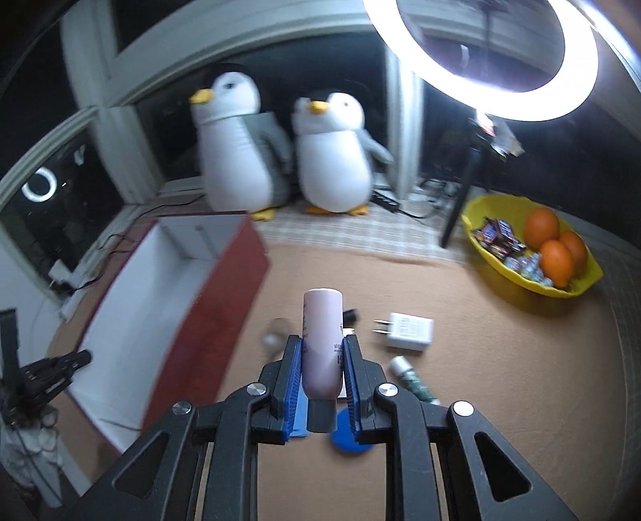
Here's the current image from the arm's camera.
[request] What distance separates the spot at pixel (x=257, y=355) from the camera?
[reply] The spot at pixel (x=257, y=355) sits about 11.2 in away.
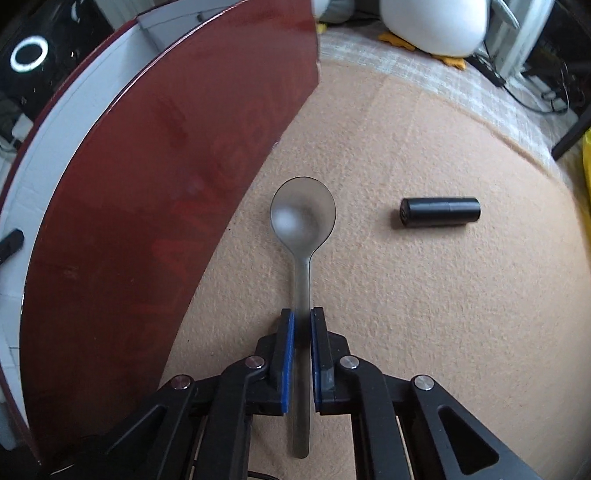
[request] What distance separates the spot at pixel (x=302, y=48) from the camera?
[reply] The spot at pixel (x=302, y=48) sits about 4.7 in away.
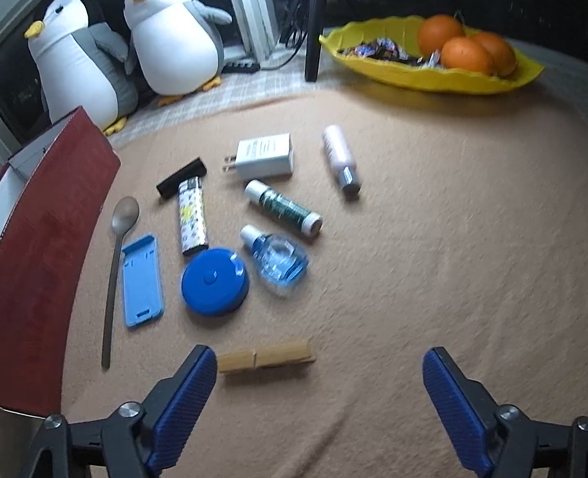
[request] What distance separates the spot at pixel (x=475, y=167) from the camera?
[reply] The spot at pixel (x=475, y=167) sits about 9.2 in away.
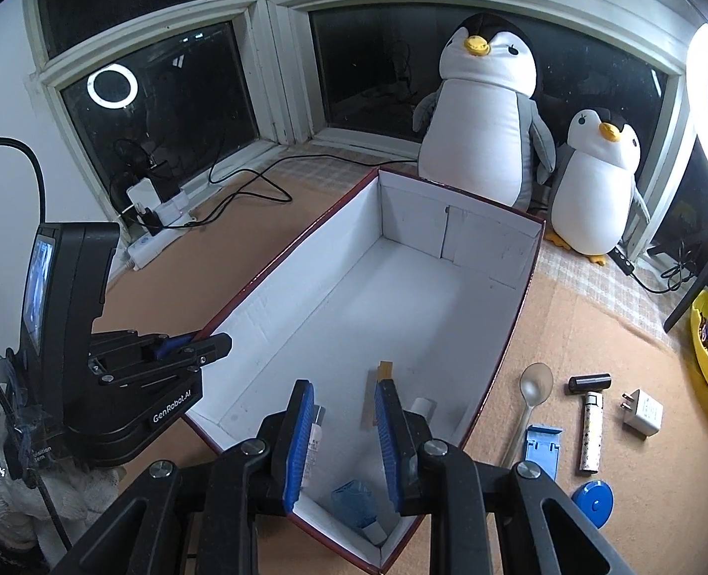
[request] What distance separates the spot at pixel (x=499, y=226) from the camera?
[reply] The spot at pixel (x=499, y=226) sits about 11.4 in away.
